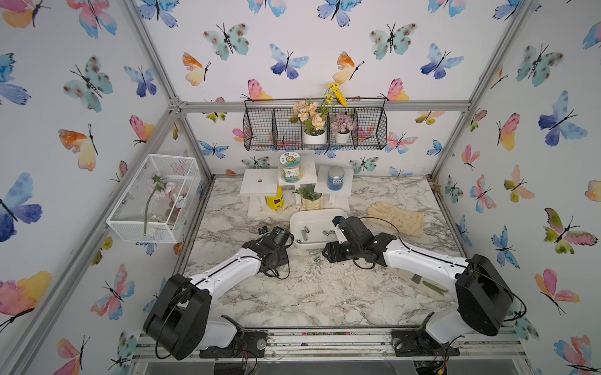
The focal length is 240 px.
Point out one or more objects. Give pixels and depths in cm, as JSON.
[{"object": "long chrome hex socket", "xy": [305, 231], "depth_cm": 100.9}, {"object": "white tiered display stand", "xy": [258, 184], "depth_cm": 99.1}, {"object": "blue can", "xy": [335, 175], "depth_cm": 90.6}, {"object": "green lidded white jar", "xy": [290, 162], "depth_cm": 84.1}, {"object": "aluminium front rail", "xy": [481, 342], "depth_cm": 76.9}, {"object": "small potted green plant", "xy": [310, 200], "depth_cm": 100.3}]
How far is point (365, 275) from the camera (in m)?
0.905
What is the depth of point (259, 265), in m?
0.601
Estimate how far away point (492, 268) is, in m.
0.467
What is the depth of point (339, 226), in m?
0.706
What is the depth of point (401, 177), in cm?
123.6
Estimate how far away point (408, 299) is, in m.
0.850
